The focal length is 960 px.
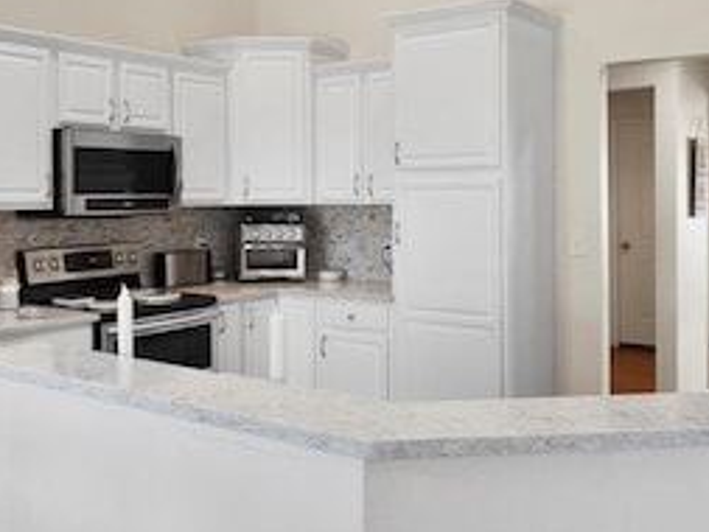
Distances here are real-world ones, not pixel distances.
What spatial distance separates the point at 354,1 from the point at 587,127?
158 centimetres

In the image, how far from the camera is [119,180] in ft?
14.9

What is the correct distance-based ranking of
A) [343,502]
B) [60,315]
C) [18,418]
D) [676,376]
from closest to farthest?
[343,502], [18,418], [60,315], [676,376]

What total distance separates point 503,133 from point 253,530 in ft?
9.88

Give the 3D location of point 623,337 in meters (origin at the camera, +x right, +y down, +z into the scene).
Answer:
(2.24, 0.58, 8.38)

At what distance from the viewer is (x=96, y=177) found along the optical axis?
14.5 feet

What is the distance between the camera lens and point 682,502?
1559mm

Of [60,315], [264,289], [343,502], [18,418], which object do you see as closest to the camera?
[343,502]

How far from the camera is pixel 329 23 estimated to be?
5516 mm

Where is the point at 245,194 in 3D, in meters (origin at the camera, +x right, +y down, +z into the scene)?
(-0.61, -0.40, 5.25)

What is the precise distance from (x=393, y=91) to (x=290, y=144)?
2.42 ft

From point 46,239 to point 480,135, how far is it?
2.13m

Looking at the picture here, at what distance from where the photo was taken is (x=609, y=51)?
15.0 ft

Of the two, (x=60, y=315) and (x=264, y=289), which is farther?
(x=264, y=289)

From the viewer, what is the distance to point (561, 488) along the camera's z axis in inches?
60.1

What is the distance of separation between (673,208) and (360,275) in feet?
7.53

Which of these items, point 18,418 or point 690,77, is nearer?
point 18,418

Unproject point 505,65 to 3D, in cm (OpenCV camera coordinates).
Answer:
(66, -90, 428)

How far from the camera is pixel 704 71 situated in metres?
7.04

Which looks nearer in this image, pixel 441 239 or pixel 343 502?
pixel 343 502

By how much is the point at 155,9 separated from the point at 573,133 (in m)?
2.32

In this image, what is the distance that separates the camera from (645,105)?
8.04 m

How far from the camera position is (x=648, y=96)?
7.93 meters
